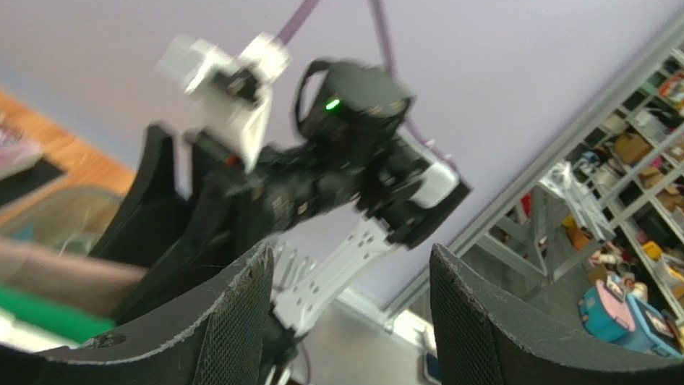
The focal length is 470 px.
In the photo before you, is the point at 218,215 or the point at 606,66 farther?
the point at 606,66

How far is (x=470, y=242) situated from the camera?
3.042 feet

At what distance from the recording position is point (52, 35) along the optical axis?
88.1 centimetres

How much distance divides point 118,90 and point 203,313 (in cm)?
94.6

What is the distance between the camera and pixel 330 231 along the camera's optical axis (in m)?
1.00

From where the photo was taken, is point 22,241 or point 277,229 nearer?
point 277,229

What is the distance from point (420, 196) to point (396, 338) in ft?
1.80

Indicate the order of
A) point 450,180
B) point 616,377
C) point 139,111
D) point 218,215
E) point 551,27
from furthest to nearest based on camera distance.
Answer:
point 139,111 → point 551,27 → point 450,180 → point 218,215 → point 616,377

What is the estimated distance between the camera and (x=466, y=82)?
0.79m

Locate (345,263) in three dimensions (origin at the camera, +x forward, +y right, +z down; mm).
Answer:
(650, 6, 99)

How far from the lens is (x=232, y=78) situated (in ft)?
0.85

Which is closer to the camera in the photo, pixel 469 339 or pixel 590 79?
pixel 469 339

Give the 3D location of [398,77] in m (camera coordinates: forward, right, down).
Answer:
(0.806, 0.098, -0.198)

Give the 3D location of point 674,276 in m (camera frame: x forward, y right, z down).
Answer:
(4.064, 2.954, 0.744)

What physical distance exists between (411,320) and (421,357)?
0.10 meters

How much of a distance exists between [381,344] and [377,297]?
110mm

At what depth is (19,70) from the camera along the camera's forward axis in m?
0.93

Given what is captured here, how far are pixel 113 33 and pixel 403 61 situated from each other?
0.53 metres

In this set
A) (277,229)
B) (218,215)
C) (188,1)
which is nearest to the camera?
(218,215)

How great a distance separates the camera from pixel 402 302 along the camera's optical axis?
1031mm

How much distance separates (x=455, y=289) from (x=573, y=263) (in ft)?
10.55

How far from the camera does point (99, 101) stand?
0.93 m

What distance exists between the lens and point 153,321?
0.278 feet
